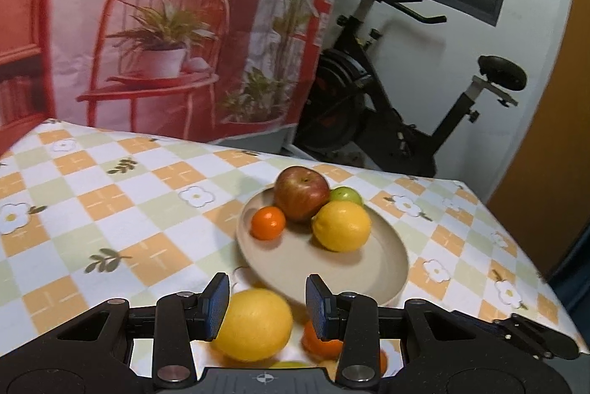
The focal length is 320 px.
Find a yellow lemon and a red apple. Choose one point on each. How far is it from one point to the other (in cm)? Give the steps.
Yellow lemon: at (340, 224), depth ~ 31.7 cm
Red apple: at (301, 189), depth ~ 34.3 cm
Offset in the image plane ~ 5.4 cm
Depth offset = 34.3 - 31.7 = 2.6 cm
Straight-line distance = sqrt(offset in the image plane**2 + depth offset**2) = sqrt(5.4**2 + 2.6**2) = 6.0 cm
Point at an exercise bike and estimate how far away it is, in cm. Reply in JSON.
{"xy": [336, 116], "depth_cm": 137.1}
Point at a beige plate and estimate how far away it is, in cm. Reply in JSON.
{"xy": [375, 270], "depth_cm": 33.7}
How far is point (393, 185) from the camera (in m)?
0.523
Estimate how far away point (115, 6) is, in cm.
58.2
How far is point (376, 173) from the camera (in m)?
0.548
